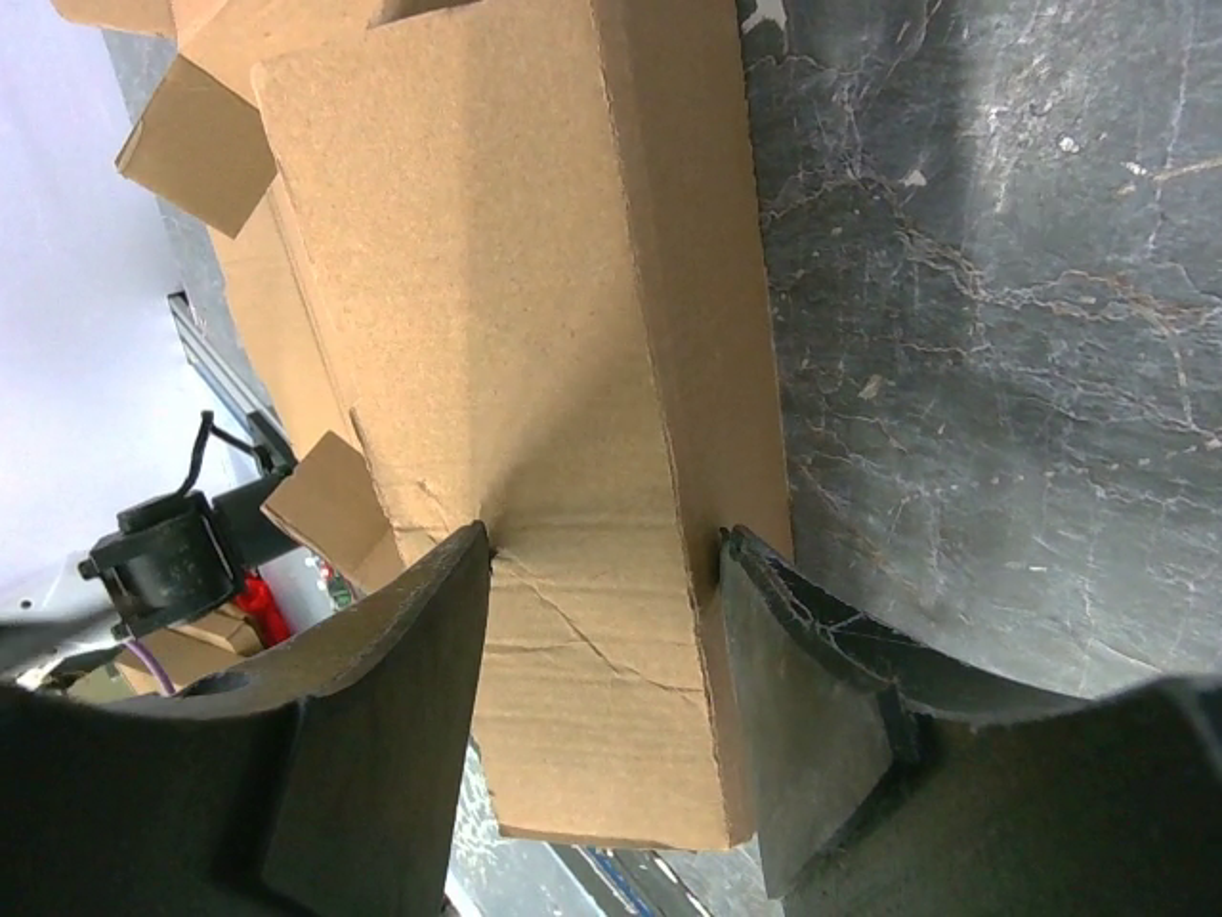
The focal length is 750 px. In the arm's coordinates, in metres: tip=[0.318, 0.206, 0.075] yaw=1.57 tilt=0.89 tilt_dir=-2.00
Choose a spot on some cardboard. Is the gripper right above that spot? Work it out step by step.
Cardboard: at (527, 230)
Going straight down, the gripper lands at: (601, 545)
Offset right in the image ≈ -0.004 m
Offset up in the image ≈ 0.063 m
Image right, in the arm's axes = (cos(yaw), sin(yaw)) = (cos(1.57), sin(1.57)) = (0.001, 1.000)
Image up, in the arm's axes = (-sin(yaw), cos(yaw)) = (-1.000, 0.001)
Move = offset right * image right + offset up * image up = -0.004 * (0.001, 1.000) + 0.063 * (-1.000, 0.001) = (-0.063, -0.004) m
Goal = tip + move = (0.318, 0.206) + (-0.063, -0.004) = (0.255, 0.202) m
Distance to move = sqrt((-0.063)^2 + (-0.004)^2) = 0.063 m
Lined up (within 0.02 m)? 0.063 >= 0.02, so no
